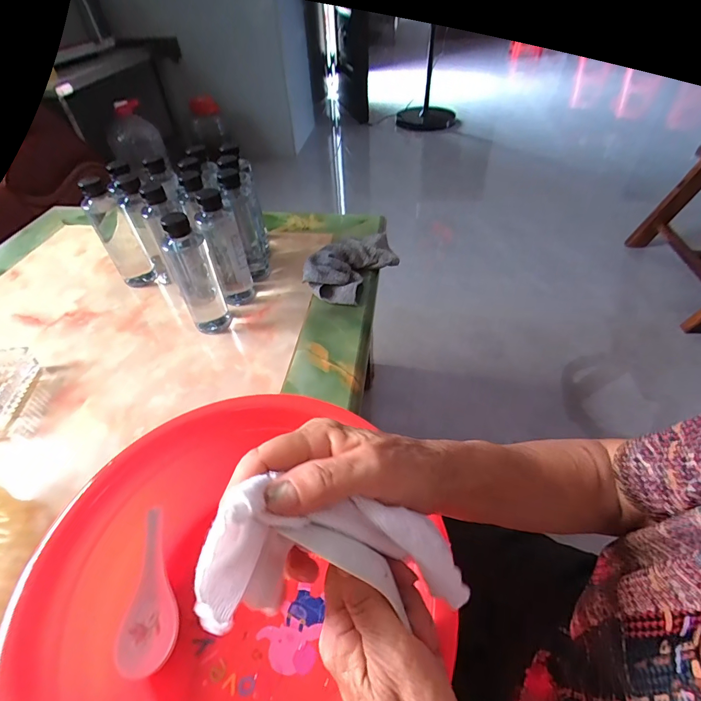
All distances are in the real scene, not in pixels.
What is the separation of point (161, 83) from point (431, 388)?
7.143 ft

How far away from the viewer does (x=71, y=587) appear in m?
0.298

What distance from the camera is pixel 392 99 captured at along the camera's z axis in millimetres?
2331

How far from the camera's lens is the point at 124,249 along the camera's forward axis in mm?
625

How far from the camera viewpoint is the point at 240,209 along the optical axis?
1.935 ft

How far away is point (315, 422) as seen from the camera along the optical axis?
0.218m

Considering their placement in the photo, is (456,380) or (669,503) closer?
(669,503)

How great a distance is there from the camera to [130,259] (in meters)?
0.642

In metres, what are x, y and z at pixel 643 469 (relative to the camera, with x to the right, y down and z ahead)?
(0.201, 0.082, 0.267)

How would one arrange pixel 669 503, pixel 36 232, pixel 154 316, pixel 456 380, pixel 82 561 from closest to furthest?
pixel 669 503 → pixel 82 561 → pixel 154 316 → pixel 36 232 → pixel 456 380

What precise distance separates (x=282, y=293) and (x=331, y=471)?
498mm

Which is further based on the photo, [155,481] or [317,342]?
[317,342]

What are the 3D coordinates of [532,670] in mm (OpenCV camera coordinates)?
(156, 275, 334)

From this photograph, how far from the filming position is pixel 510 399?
105.1 cm

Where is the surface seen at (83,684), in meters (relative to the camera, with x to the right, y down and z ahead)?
(-0.186, 0.233, 0.271)

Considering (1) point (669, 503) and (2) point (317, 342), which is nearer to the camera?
(1) point (669, 503)

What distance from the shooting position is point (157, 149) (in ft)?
5.583

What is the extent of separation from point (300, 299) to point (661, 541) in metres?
0.521

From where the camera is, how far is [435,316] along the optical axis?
4.334ft

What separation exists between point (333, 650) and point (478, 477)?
12.3 centimetres

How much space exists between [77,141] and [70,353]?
147.4 centimetres

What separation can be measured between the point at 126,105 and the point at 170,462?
183.7cm

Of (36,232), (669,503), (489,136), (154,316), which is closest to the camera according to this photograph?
(669,503)
